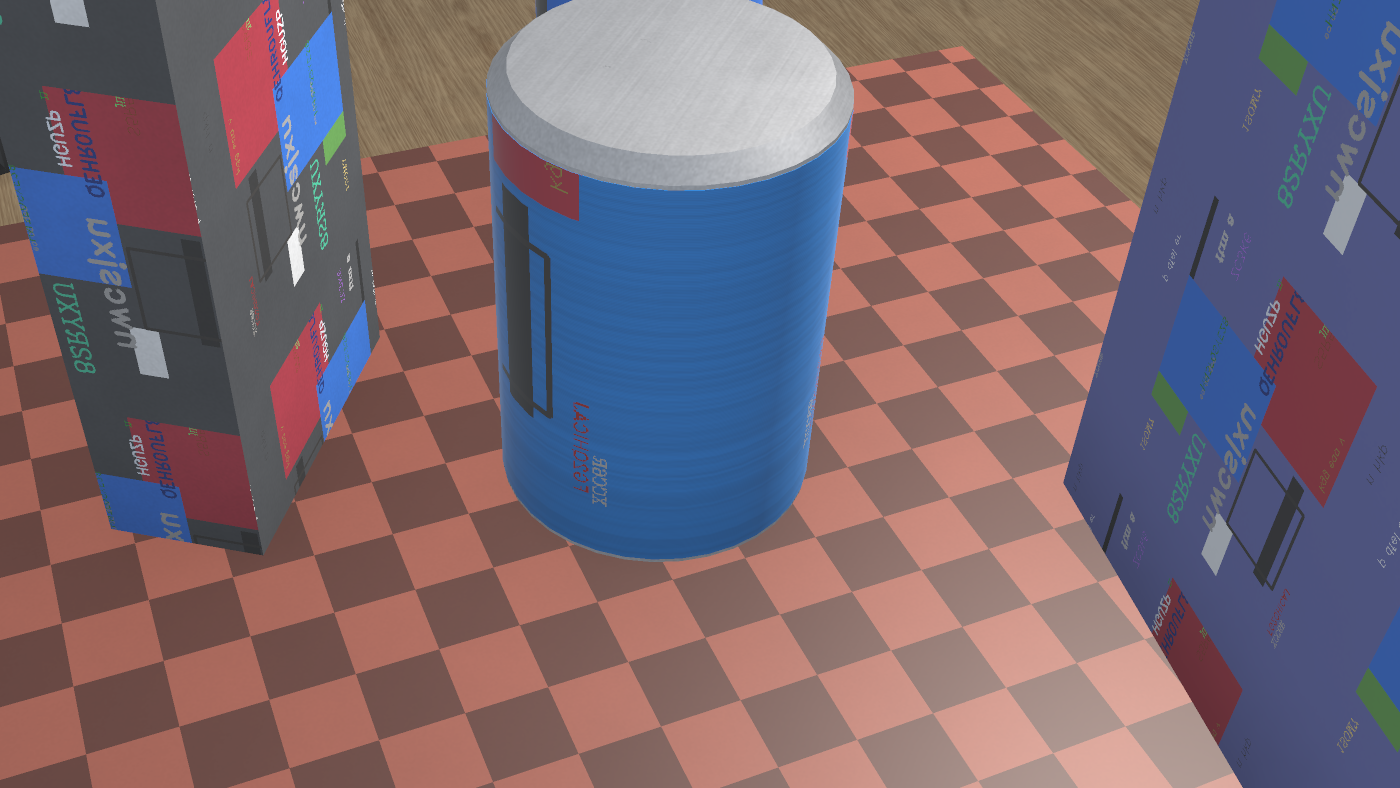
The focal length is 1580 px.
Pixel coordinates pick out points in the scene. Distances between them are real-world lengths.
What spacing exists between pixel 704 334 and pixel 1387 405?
12.6 centimetres

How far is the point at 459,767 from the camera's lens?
0.319 meters

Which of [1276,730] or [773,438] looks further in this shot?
[773,438]

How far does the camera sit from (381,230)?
0.455 meters

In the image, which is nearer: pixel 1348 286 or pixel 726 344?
pixel 1348 286

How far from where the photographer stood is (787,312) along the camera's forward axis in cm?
32.4

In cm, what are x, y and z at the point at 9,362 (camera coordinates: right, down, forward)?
(-17.7, -0.8, 40.4)

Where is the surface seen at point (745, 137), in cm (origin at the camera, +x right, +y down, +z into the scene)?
(0.9, -4.8, 29.7)

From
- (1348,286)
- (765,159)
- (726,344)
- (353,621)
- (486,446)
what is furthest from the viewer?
(486,446)

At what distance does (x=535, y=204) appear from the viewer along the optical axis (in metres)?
0.306

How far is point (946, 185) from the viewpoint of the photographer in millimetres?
487

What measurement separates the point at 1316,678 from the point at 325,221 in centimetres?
23.2

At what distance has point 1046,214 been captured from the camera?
478 millimetres

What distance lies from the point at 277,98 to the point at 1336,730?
0.788ft

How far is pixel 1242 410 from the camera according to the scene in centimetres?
30.7

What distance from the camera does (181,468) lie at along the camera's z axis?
344 millimetres

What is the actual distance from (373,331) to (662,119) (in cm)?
14.0
